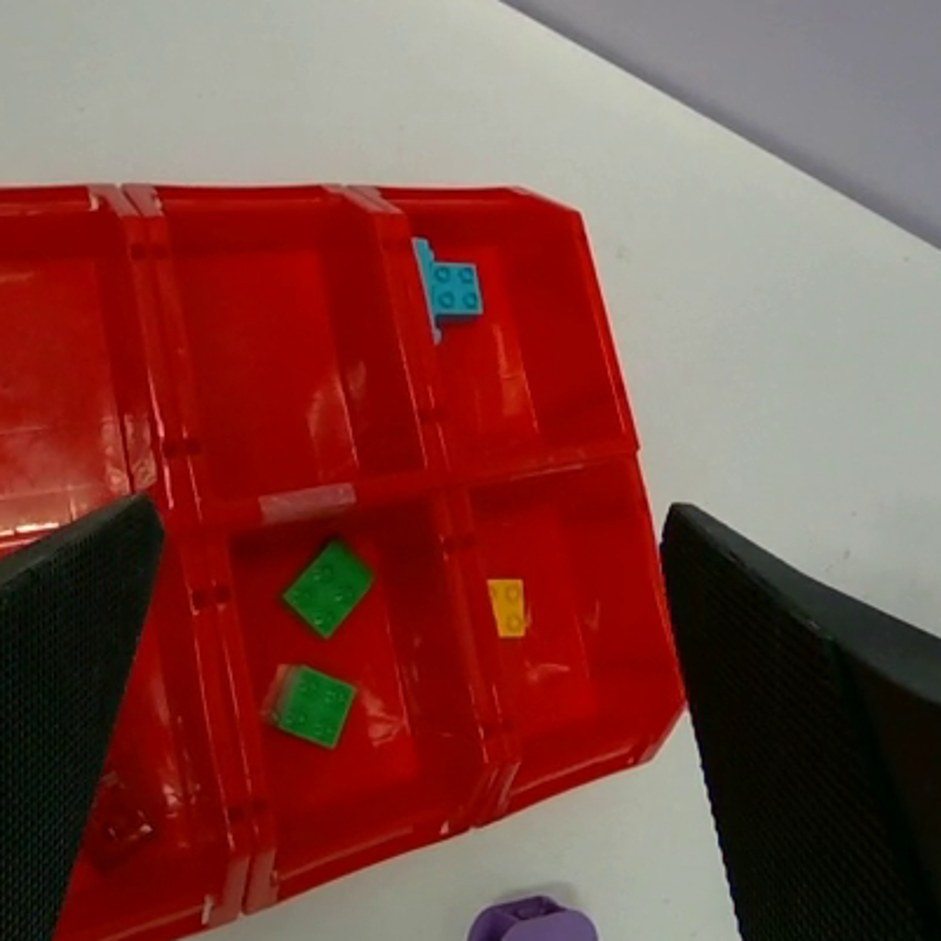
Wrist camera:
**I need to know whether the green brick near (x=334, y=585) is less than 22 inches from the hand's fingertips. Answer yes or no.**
yes

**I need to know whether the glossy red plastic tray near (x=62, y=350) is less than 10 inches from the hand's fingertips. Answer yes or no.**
no

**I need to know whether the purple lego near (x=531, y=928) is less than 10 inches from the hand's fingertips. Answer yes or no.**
no

